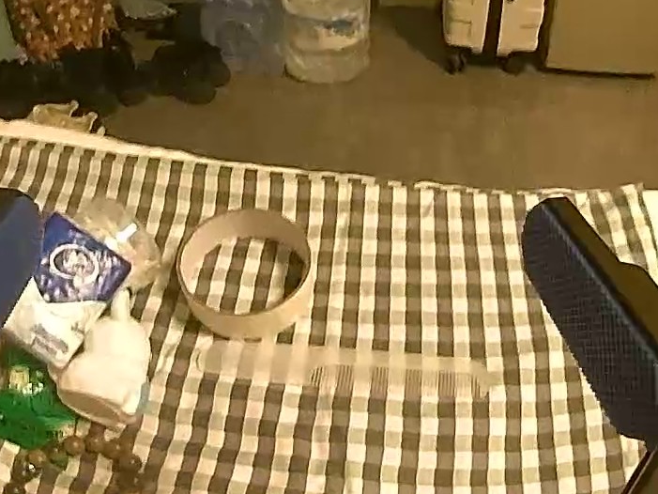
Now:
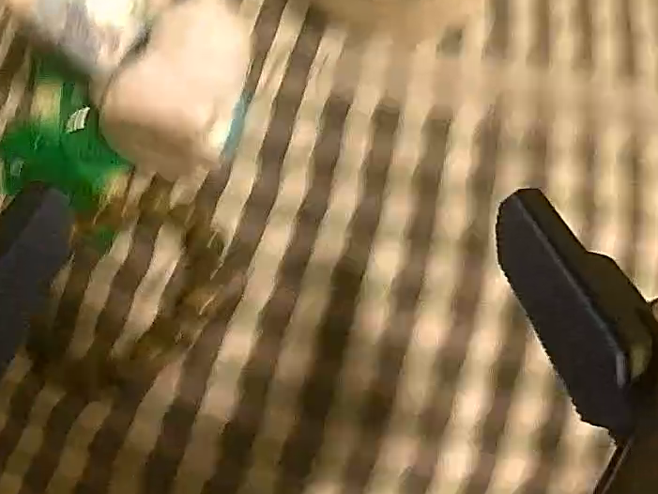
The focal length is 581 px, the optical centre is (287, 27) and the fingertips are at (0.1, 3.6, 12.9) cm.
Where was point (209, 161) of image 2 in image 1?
[128, 416]
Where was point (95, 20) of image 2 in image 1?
[52, 337]
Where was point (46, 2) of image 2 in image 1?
[20, 323]
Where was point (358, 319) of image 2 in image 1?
out of view
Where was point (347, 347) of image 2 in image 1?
out of view
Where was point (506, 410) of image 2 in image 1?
out of view
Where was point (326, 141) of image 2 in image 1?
[202, 404]
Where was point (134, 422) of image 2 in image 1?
out of view
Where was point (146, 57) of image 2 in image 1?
[85, 356]
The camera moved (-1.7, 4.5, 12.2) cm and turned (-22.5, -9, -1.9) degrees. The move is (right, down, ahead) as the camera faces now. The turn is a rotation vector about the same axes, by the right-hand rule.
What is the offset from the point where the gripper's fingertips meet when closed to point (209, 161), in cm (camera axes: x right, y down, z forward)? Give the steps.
In image 1: (128, 416)
Lens distortion: too large to triangulate
Depth ≈ 18.0 cm
Right of the camera = (x - centre x) × depth / focal length = (209 - 287) × 18.0 / 581 = -2.4 cm
Down from the camera = (y - centre y) × depth / focal length = (161 - 27) × 18.0 / 581 = 4.2 cm
Offset = (right, down, depth) - fingertips = (-2.4, 4.2, 18.0) - (0.1, 3.6, 12.9) = (-2.5, 0.6, 5.1) cm
Between the fingers? no
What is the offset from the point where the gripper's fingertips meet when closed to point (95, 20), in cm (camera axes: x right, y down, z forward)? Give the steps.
In image 1: (52, 337)
Lens distortion: too large to triangulate
Depth ≈ 17.2 cm
Right of the camera ≈ -5.9 cm
Down from the camera ≈ -0.2 cm
Offset = (right, down, depth) - fingertips = (-5.9, -0.2, 17.2) - (0.1, 3.6, 12.9) = (-6.0, -3.8, 4.3) cm
Between the fingers? no
